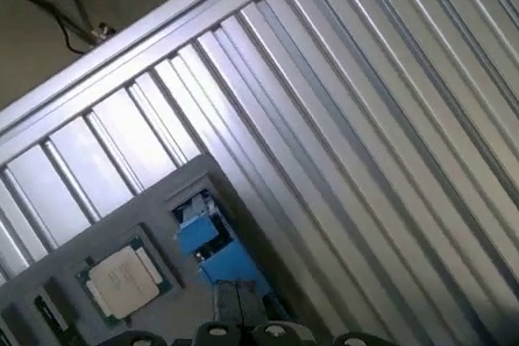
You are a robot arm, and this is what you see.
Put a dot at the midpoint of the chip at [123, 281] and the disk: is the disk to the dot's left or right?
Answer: right
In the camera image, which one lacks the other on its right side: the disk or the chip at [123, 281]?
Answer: the disk
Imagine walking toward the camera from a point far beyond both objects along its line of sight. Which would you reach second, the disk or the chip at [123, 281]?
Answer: the disk
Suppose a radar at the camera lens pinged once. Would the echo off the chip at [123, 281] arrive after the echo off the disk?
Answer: yes
